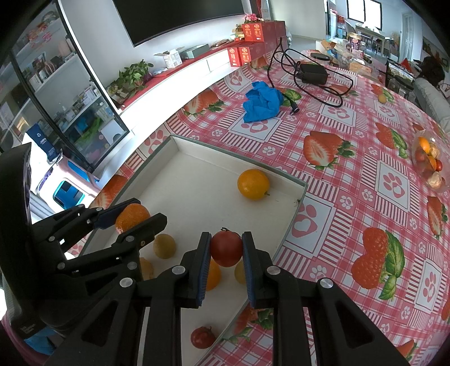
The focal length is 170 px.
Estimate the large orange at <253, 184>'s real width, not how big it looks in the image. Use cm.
3.3 centimetres
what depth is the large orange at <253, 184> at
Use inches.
7.2 inches
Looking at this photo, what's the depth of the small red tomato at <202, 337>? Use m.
0.119 metres
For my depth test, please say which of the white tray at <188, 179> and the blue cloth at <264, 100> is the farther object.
the blue cloth
